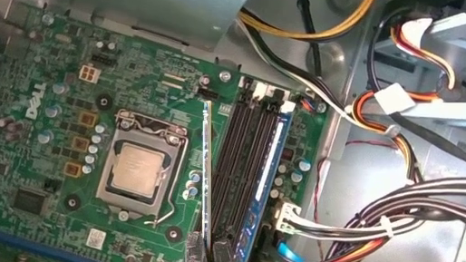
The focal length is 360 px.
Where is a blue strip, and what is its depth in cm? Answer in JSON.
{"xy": [40, 249], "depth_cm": 24.8}
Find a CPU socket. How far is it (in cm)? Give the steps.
Position in the image: (147, 150)
Opposite edges: (130, 218), (156, 118)
Size in the image = sqrt((156 - 130)^2 + (218 - 118)^2) = 103 px
True size ≈ 7.2 cm
Distance = focal length * true size / size in the image = 360 * 7.2 / 103 = 25.2 cm
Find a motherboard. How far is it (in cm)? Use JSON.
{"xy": [84, 190], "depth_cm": 25.6}
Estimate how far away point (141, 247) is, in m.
0.26
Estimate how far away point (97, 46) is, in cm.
24.4
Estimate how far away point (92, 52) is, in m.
0.26
